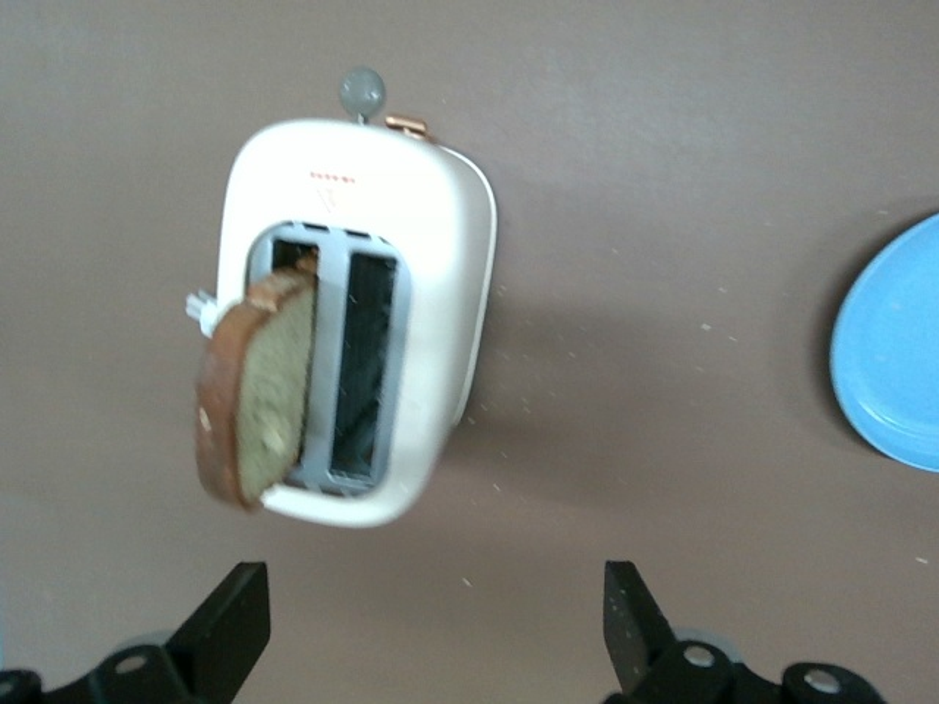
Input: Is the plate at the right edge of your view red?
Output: No, the plate is blue.
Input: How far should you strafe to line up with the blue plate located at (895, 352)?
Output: Something like 320 mm right.
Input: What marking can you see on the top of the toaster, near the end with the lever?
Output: There is a short row of small reddish marks with a faint V-like shape below it.
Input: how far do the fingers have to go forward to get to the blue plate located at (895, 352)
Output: Approximately 255 mm.
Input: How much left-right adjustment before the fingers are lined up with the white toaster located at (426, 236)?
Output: 13 mm left.
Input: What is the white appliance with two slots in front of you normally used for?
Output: Toasting slices of bread.
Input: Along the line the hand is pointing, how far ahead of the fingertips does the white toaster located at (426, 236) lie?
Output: Around 121 mm to go.
